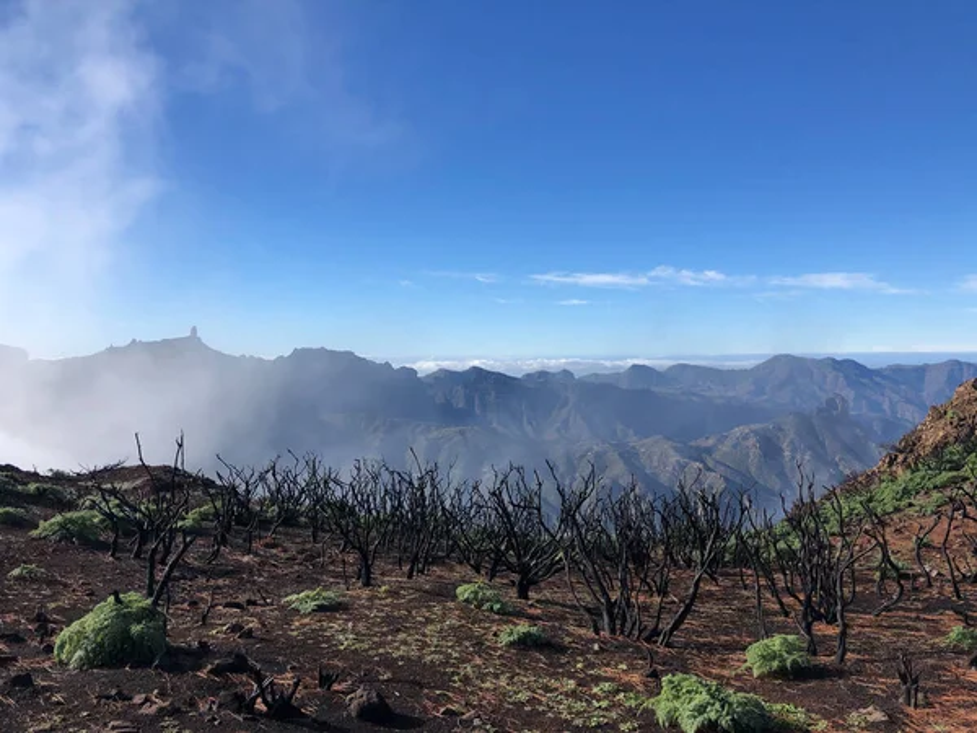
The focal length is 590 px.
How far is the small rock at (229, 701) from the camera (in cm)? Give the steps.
Endpoints: (216, 702), (245, 701)
Actual size ≈ 35.5 cm
Size in pixels = √((245 - 216)² + (702 - 701)²) = 29 px
Distance from the camera = focal length · actual size / size in pixels = 590 · 35.5 / 29 = 722.2 cm
